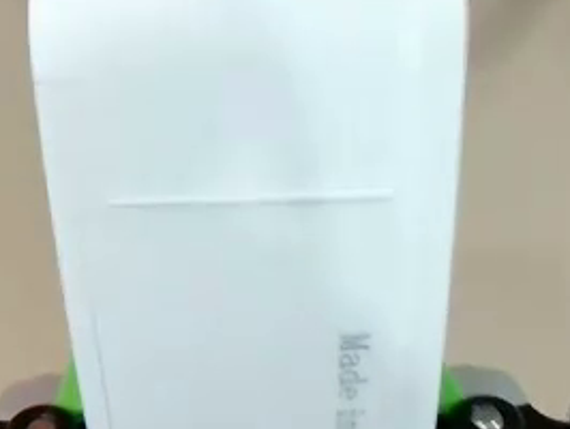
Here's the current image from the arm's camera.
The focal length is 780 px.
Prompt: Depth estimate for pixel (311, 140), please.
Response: Roughly 3.3 in from the viewpoint.

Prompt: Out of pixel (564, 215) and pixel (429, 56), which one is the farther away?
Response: Pixel (564, 215) sits farther back.

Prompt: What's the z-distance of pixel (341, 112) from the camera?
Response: I'd estimate 3.3 in.

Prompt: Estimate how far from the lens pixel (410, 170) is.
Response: 3.4 in or so.

